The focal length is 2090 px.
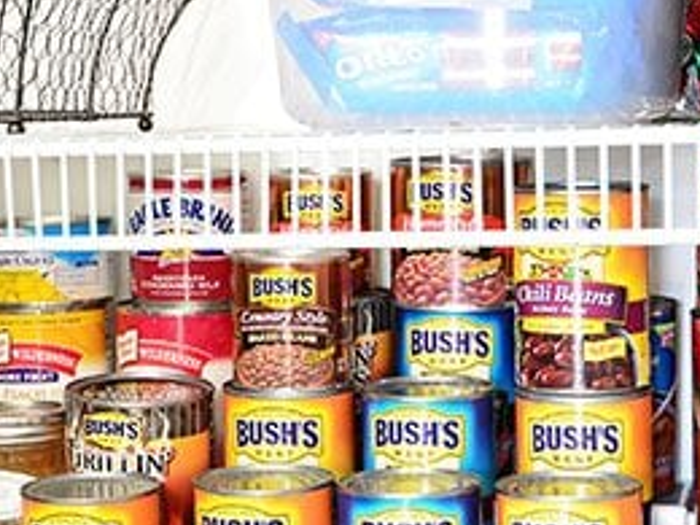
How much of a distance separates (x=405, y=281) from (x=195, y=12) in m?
0.37

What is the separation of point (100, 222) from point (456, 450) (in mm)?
419

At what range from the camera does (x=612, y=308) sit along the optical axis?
1.39 m

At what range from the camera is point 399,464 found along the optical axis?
1.38 meters

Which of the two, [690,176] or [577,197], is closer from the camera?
[577,197]

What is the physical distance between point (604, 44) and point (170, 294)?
1.35 ft

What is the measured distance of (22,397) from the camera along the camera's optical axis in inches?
60.9

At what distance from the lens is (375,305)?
4.92 feet

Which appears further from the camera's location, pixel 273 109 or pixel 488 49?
pixel 273 109

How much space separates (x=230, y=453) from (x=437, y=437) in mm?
141

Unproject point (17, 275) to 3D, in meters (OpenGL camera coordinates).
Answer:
(-0.25, -0.01, -1.55)

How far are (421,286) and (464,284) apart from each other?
0.03m

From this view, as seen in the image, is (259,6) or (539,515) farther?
(259,6)

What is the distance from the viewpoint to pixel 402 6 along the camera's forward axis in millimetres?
1271

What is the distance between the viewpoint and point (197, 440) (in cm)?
142

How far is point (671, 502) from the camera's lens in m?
1.49

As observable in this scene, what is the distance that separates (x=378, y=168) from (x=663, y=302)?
11.1 inches

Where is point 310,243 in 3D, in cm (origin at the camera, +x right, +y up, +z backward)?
(-3, 1, -134)

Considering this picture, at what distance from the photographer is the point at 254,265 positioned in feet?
4.71

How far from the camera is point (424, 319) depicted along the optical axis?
1.44 meters

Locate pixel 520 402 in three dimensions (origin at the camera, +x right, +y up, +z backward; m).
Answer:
(0.11, -0.09, -1.39)
